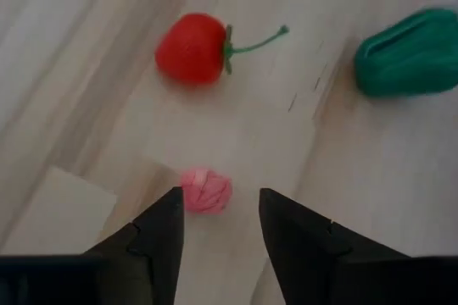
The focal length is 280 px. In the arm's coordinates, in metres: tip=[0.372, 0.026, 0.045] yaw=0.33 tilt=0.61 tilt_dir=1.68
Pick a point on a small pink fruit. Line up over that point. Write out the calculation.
Small pink fruit: pixel (205, 191)
Spot straight below the gripper: (206, 207)
Error right in the picture ≈ -0.001 m
Error up in the picture ≈ 0.009 m
Picture right, in the arm's axes = (cos(yaw), sin(yaw)) = (cos(0.33), sin(0.33)) = (0.946, 0.324)
Picture up, in the arm's axes = (-sin(yaw), cos(yaw)) = (-0.324, 0.946)
Move = error right × picture right + error up × picture up = -0.001 × (0.946, 0.324) + 0.009 × (-0.324, 0.946) = (-0.004, 0.008) m
Goal = tip + move = (0.372, 0.026) + (-0.004, 0.008) = (0.368, 0.034) m
Length of the move = √((-0.004)² + 0.008²) = 0.009 m
Lined up to begin with (within 0.02 m)? 0.009 < 0.02, so yes
